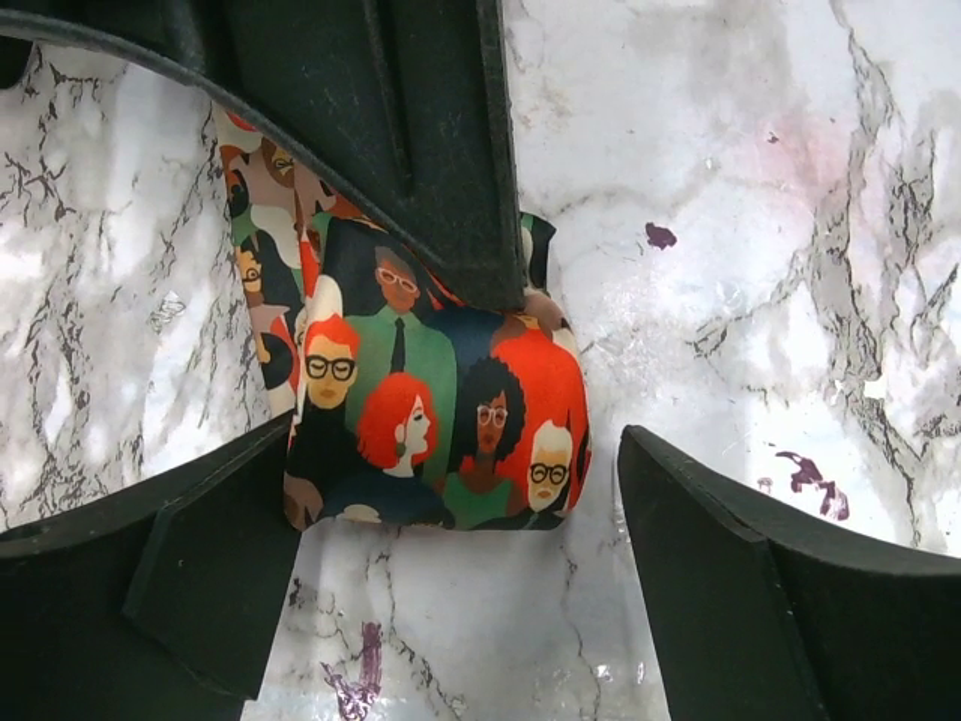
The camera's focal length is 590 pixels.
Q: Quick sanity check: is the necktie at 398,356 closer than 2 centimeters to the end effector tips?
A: no
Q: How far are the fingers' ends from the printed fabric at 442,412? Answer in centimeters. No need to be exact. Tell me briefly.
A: The printed fabric at 442,412 sits 3 centimeters from the gripper's fingertips.
